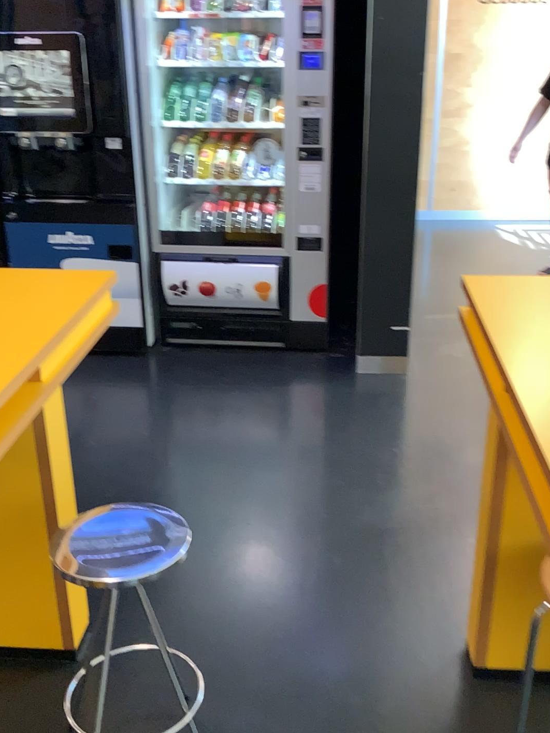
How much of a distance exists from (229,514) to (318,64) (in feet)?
6.94

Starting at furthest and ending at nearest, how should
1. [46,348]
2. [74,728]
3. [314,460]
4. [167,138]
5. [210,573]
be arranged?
[167,138]
[314,460]
[210,573]
[46,348]
[74,728]

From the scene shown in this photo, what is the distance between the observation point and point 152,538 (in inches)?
65.3

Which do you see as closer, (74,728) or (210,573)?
(74,728)

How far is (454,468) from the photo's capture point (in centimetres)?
313

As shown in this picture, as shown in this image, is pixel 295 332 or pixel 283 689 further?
pixel 295 332

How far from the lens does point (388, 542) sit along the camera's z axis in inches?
105

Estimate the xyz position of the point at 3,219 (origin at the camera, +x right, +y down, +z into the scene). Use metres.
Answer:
(-1.32, -0.71, 4.07)

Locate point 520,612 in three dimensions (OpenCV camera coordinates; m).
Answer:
(0.61, 0.61, 2.02)

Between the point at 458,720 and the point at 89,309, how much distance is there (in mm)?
1411

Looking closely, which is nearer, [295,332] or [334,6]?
[334,6]

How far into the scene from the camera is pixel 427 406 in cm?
365

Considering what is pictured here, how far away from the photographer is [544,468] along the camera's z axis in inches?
52.4

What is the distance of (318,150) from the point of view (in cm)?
389

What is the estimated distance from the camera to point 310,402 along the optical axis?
3689 mm

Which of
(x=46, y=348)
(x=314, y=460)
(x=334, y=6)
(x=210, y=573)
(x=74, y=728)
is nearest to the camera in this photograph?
(x=74, y=728)

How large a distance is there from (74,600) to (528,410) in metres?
1.27

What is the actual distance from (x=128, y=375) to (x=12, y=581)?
195 cm

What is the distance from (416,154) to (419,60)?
375 mm

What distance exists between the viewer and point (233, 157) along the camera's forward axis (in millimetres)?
4124

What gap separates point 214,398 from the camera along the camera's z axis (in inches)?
147

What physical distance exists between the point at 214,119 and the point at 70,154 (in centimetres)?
72

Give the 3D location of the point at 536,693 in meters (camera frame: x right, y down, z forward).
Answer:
(0.65, 0.82, 2.04)
